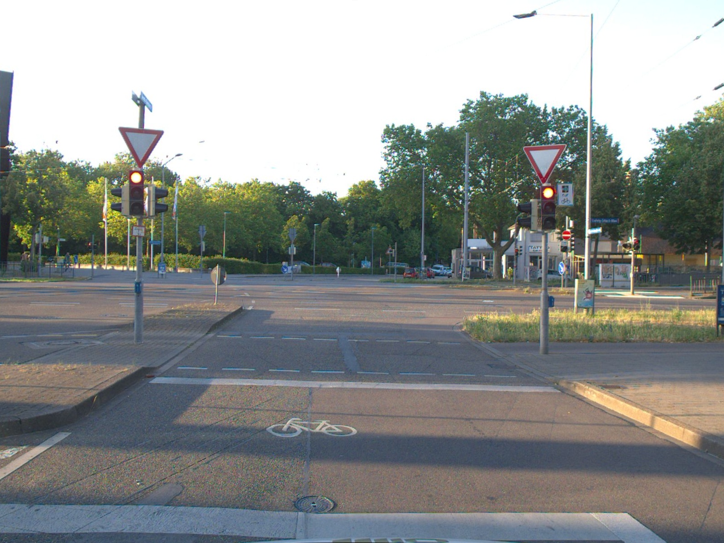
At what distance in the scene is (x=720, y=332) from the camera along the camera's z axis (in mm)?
17281

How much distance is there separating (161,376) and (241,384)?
1.31 metres

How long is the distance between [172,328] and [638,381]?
10.3 metres

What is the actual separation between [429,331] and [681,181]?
167 ft

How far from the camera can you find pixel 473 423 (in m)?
7.62

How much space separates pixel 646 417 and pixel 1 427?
256 inches

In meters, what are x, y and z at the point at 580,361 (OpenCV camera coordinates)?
(3.89, 1.53, 13.10)

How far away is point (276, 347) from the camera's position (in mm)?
14107

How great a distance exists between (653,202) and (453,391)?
6492 cm

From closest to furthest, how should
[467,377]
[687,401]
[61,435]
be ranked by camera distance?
[61,435] < [687,401] < [467,377]

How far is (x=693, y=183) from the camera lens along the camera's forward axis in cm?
6031

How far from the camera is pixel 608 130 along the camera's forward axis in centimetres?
6070

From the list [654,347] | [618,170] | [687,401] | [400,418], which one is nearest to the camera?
[400,418]

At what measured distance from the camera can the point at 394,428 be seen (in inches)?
285

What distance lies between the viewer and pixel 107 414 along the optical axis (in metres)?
7.65

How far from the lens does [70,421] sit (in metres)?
7.05

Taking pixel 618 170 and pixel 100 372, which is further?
pixel 618 170

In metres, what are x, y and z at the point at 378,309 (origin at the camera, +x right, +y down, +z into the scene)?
(0.56, 1.26, 25.63)

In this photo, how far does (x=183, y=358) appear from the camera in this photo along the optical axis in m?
12.2

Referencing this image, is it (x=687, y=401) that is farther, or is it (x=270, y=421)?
(x=687, y=401)

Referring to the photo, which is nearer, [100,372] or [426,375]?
[100,372]

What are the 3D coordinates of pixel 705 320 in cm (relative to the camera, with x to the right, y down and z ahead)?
(1002, 136, 2147)

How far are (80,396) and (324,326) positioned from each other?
436 inches
